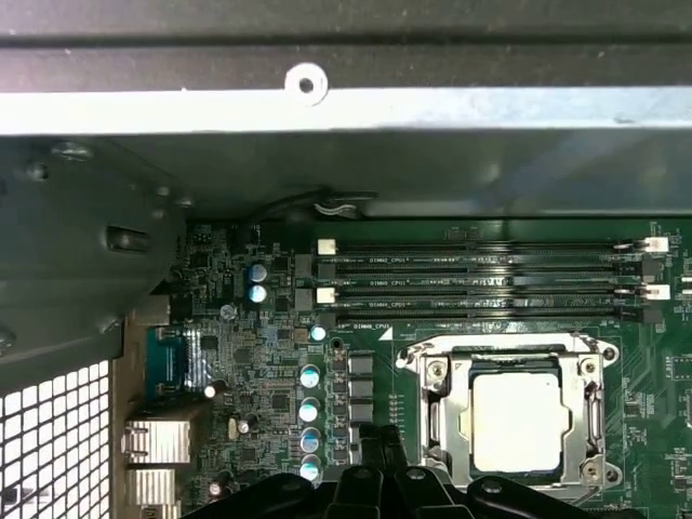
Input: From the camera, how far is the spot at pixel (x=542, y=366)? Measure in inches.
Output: 7.5
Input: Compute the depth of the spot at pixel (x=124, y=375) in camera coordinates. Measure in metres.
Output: 0.167
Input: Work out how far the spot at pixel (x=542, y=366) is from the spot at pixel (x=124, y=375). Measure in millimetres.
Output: 176
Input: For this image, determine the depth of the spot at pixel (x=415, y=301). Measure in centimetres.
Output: 19.5
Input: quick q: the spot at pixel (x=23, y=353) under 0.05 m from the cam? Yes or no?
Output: No
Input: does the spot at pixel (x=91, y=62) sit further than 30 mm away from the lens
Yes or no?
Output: Yes
